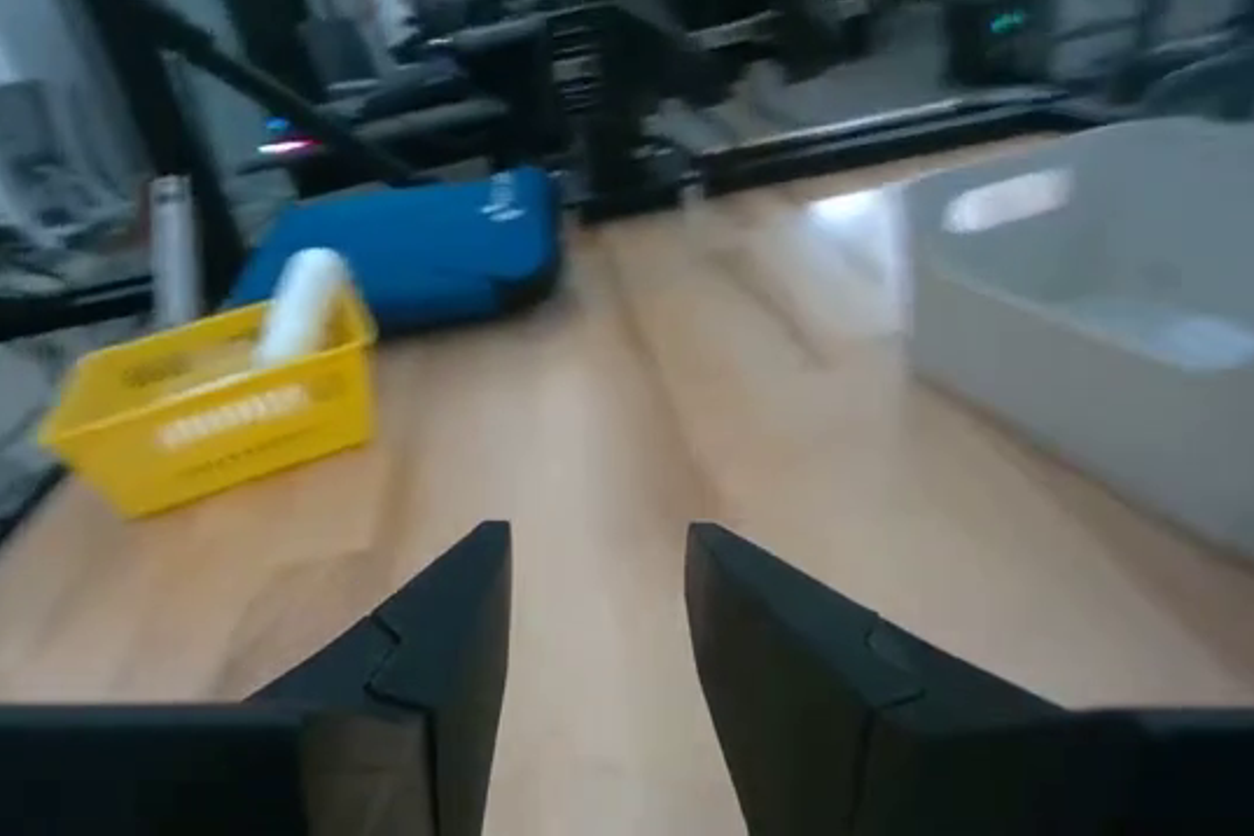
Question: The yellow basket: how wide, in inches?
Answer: About 6 inches

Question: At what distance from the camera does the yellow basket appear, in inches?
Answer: About 14 inches

